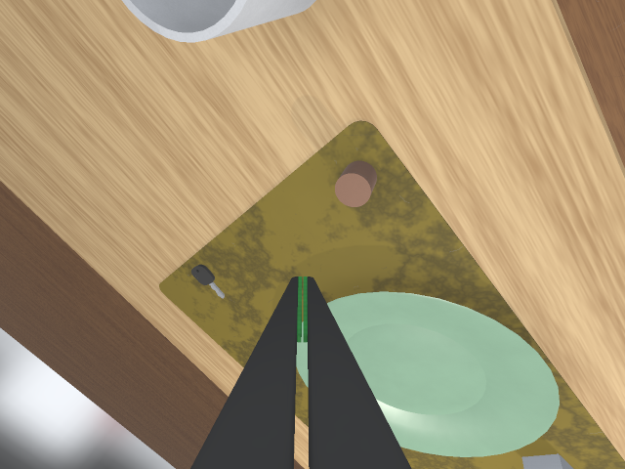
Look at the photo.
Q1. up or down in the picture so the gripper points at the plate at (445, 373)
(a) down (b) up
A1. a

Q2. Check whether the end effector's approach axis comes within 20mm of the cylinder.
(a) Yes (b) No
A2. b

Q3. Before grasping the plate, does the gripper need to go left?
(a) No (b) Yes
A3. a

